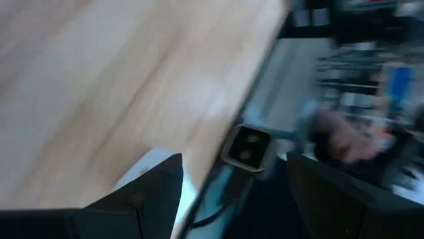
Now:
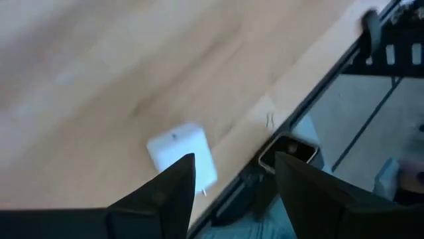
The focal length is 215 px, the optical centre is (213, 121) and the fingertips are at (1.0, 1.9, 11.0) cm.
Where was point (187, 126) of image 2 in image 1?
[151, 153]
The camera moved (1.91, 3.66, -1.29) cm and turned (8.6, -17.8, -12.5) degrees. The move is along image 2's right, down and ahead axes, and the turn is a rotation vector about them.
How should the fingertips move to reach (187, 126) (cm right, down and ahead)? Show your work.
Match in image 1: (151, 153)
Lens distortion: small
With the camera's turn undone = (151, 153) rotated by (-8.6, 17.8, 12.5) degrees = (209, 178)
Shift in y = 178 - 126 = 52 px
Pixels from centre = 178 - 121 = 57 px
Depth = (focal length * move down - pixels from centre * move ahead) / shift = (215 * 3.66 - 57 * (-1.29)) / 52 = (786.9 - (-73.53)) / 52 = 860.43 / 52 = 16.5 cm
Right of the camera = (x - centre x) * depth / focal length = (187 - 213) * 16.5 / 215 = -2.0 cm
Down from the camera = (y - centre y) * depth / focal length = (126 - 121) * 16.5 / 215 = 0.4 cm
From the fingertips = (right, down, depth) - fingertips = (-2.0, 0.4, 16.5) - (1.0, 1.9, 11.0) = (-3.0, -1.5, 5.5) cm
Would the fingertips close on that exact spot? no
